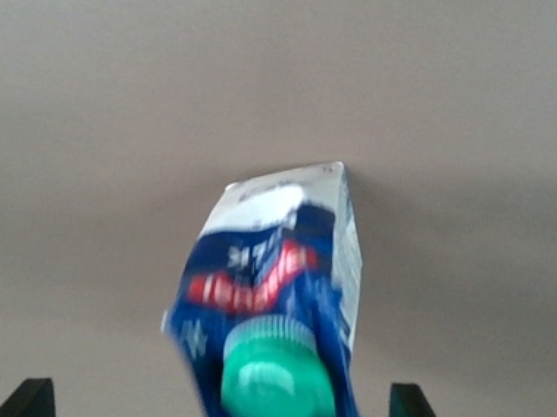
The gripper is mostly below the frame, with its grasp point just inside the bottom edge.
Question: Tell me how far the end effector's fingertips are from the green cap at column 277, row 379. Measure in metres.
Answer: 0.015 metres

